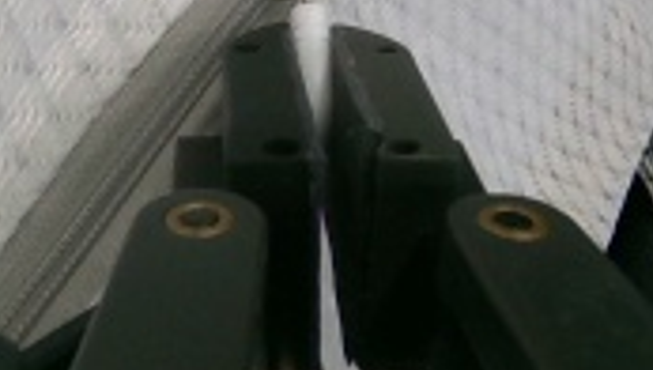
1. What is the depth value of point (413, 326), in inches? Roughly is fine. Spell it out.
Three inches.
2. Let me know the depth of point (647, 266). (Unit: inches) Roughly is fine. Spell it out.
Twelve inches.
3. Which is more close to camera, point (9, 141) or point (383, 273)?
Point (383, 273).
4. How far is point (190, 213) from point (647, 266), in inches? Roughly is fine. Spell it out.
Ten inches.
5. If I'm looking through this camera, how far away is point (624, 300), in inches? Roughly is fine. Spell it out.
Three inches.
6. distance from camera to point (190, 213), in inches? Roughly is fine. Spell it out.
Three inches.
